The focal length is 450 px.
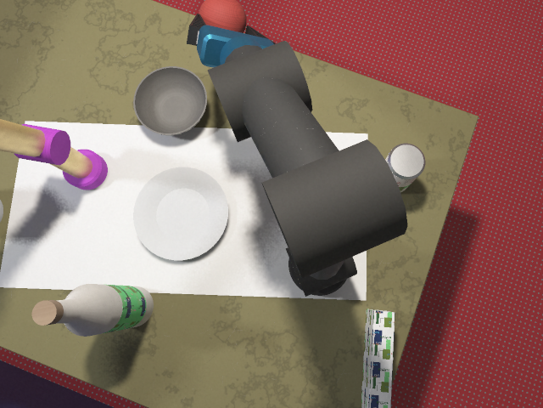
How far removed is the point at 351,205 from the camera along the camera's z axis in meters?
0.340

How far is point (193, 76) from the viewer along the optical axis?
91.7 centimetres

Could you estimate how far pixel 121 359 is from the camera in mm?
858

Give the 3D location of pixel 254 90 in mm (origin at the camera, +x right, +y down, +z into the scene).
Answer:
(-17, -119, 480)

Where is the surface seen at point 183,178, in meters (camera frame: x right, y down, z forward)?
(-0.171, -0.049, 0.905)

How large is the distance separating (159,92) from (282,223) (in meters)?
0.692

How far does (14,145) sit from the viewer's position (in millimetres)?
675

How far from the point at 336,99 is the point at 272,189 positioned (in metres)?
0.626

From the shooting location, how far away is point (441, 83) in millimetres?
1634

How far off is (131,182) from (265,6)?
43.84 inches

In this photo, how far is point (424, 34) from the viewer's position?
1.676m

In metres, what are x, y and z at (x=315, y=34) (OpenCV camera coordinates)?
(0.166, -0.640, 1.704)

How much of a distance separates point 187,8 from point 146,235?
1.192 meters

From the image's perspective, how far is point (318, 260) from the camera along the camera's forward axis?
354 millimetres

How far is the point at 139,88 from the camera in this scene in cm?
91.3

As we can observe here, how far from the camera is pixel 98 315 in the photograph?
66.7 centimetres

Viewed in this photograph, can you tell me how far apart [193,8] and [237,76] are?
1.424m
